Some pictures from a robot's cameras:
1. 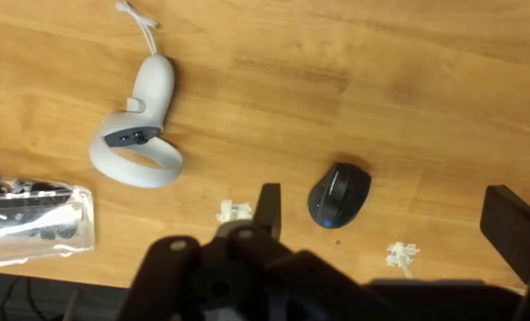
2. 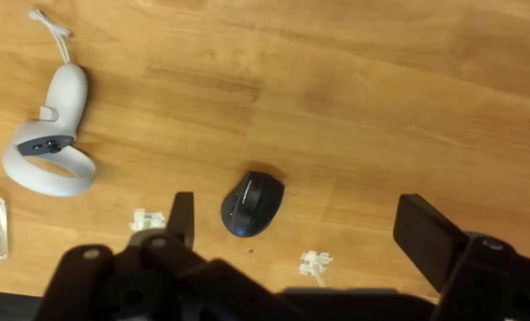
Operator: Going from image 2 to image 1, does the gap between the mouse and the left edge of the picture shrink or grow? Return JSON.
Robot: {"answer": "grow"}
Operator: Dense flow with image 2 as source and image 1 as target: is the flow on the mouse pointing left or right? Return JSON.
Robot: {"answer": "right"}
